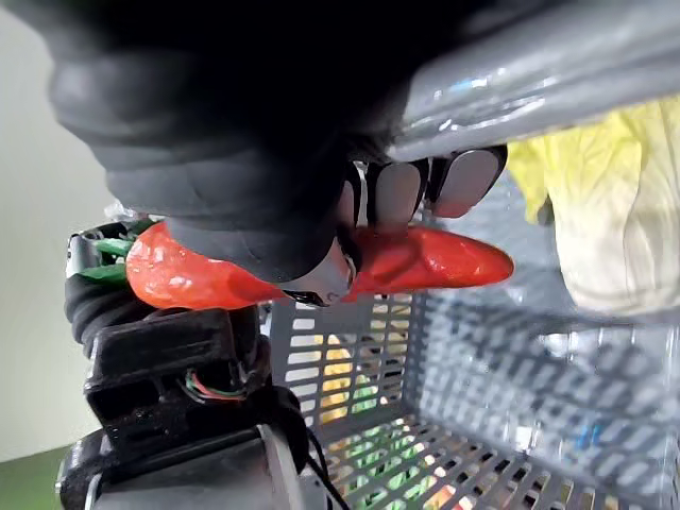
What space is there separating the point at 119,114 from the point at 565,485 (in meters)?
0.375

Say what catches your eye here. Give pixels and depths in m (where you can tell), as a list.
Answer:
- carrot (446, 261)
- handle (553, 65): 0.053 m
- yellow vegetable (606, 213)

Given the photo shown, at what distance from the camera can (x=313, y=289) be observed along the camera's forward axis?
100mm

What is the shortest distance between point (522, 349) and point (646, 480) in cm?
12.4

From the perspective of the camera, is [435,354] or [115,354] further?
[435,354]

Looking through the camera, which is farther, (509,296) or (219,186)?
(509,296)

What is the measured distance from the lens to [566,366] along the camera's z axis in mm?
280

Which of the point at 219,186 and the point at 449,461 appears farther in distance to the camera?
the point at 449,461

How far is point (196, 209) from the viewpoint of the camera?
6.1 centimetres

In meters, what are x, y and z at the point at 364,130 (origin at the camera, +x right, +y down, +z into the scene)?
(0.007, -0.029, 0.068)

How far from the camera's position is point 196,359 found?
0.110 meters

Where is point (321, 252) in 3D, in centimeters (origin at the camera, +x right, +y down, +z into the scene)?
(-0.3, -0.3, 8.4)

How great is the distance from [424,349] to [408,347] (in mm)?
19

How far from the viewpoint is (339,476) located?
0.899 feet

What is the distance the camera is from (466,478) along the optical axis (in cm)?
27.6

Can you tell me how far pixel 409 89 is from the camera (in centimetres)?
6.1

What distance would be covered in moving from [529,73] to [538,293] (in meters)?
0.296

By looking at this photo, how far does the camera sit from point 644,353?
0.242 metres
